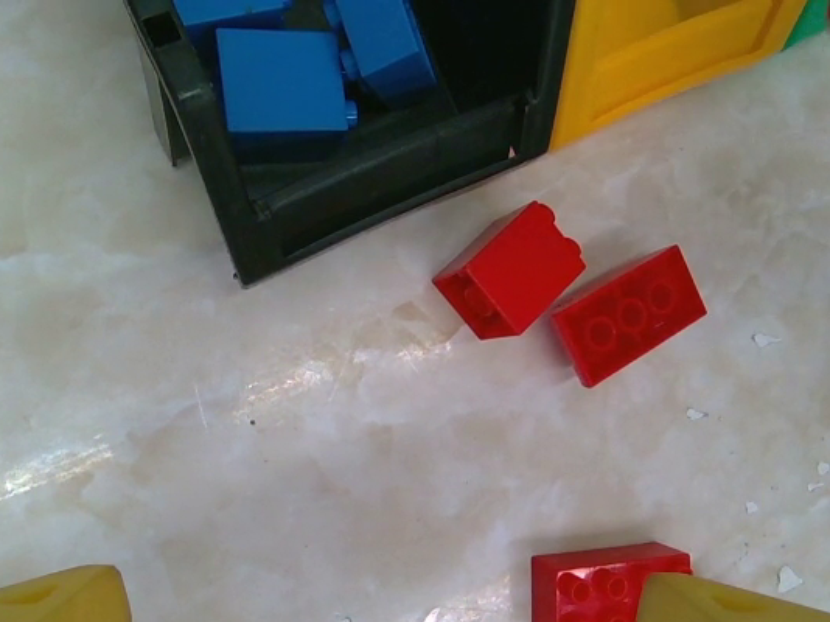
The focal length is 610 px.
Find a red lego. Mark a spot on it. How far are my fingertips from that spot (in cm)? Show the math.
Where the fingertips would meet: pixel (383, 601), depth ≈ 9.4 cm
Red lego: pixel (507, 279), depth ≈ 21.5 cm
Forward = object depth - fingertip depth = 21.5 - 9.4 = 12.1 cm
Right of the fingertips ≈ 4.5 cm
Down from the fingertips ≈ -6.9 cm
Total distance = √(forward² + right² + down²) = √(12.1² + 4.5² + (-6.9)²) = 14.6 cm
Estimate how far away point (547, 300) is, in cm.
22.0
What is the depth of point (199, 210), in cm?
21.7
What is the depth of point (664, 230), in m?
0.27
